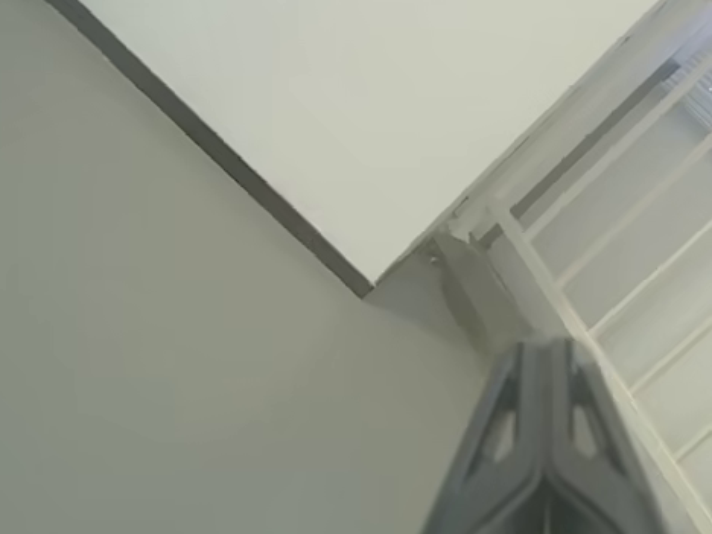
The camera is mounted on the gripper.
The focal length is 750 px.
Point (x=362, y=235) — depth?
1.42 m
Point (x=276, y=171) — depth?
1.44 m
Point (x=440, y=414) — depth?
1.34 m
